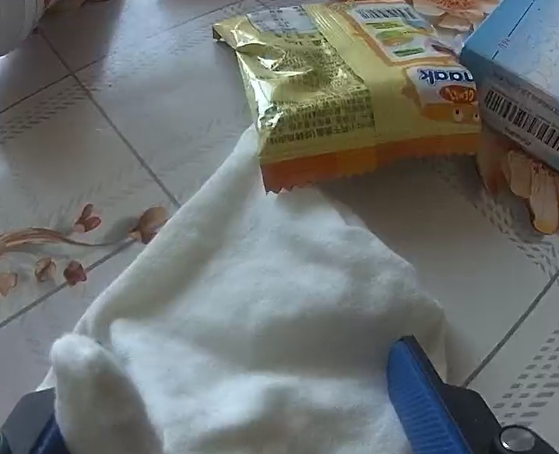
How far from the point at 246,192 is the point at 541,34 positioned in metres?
0.14

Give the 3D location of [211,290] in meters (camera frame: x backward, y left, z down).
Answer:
(-0.127, 0.018, 0.017)

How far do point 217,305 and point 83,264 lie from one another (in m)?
0.05

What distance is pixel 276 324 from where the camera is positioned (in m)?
0.12

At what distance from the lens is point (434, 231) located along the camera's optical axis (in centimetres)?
15.3

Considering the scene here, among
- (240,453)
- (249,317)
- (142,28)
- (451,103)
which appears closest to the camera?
(240,453)

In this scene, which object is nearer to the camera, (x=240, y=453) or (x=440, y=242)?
(x=240, y=453)

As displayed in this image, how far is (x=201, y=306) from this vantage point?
125 millimetres

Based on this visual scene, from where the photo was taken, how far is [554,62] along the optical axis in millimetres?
161

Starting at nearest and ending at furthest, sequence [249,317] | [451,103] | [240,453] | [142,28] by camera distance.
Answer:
[240,453] → [249,317] → [451,103] → [142,28]

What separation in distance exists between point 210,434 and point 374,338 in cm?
4.7

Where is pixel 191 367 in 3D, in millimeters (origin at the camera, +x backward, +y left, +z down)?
(-114, 22, 35)

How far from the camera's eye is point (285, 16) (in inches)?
6.79

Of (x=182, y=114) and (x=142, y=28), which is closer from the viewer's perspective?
(x=182, y=114)

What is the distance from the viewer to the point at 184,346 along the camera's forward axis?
0.12 meters

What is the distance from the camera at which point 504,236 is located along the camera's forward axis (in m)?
0.15

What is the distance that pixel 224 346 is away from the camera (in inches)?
4.63

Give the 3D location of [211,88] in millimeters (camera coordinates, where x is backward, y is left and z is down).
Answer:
(-188, 27, -56)

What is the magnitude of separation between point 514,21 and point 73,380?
0.20 m

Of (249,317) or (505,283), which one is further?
(505,283)

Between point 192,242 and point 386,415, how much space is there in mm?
71

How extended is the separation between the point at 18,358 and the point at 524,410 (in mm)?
149

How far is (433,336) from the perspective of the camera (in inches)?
4.79
